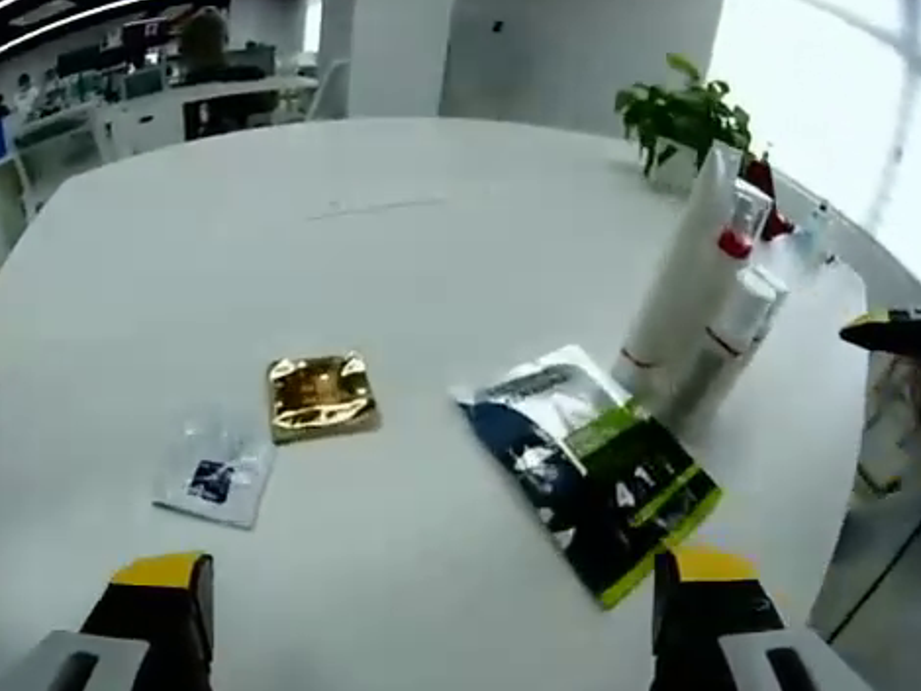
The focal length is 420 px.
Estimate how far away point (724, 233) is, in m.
0.215
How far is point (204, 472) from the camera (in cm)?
20.1
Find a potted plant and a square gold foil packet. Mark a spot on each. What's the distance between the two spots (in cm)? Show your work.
Potted plant: at (675, 122), depth ≈ 68.4 cm
Square gold foil packet: at (322, 394), depth ≈ 25.2 cm
Offset across the image ≈ 83.8 cm
Depth offset = 68.4 − 25.2 = 43.2 cm
Distance = √(offset across the image² + depth offset²) = √(83.8² + 43.2²) = 94.3 cm
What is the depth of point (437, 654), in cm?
15.0
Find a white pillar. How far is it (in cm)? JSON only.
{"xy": [404, 38], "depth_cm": 217.2}
